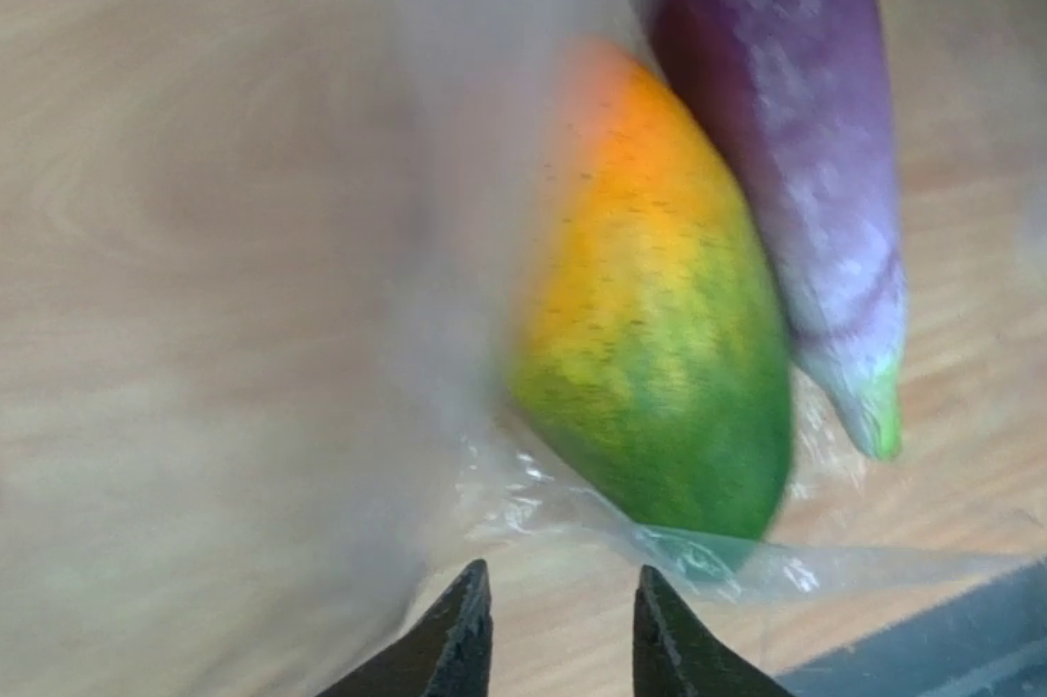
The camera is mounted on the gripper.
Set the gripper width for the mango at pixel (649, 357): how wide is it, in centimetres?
5.3 centimetres
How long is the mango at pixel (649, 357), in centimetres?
8.1 centimetres
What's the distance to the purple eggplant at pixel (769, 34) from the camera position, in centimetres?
18.4 centimetres
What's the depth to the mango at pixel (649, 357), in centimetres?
17.9 centimetres
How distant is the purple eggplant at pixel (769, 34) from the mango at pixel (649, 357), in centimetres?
7.1 centimetres
